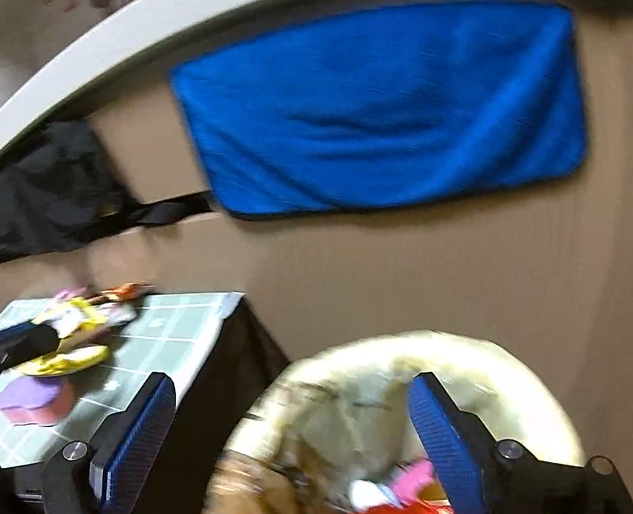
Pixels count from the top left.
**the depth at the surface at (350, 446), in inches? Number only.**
10.9

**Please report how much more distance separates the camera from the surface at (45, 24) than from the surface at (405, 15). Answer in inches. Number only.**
21.6

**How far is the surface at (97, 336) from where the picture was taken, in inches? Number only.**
14.9

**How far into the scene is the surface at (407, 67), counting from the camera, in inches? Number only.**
9.6

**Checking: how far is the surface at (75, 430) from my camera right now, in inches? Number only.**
9.9

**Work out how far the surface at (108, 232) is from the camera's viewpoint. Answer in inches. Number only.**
16.4

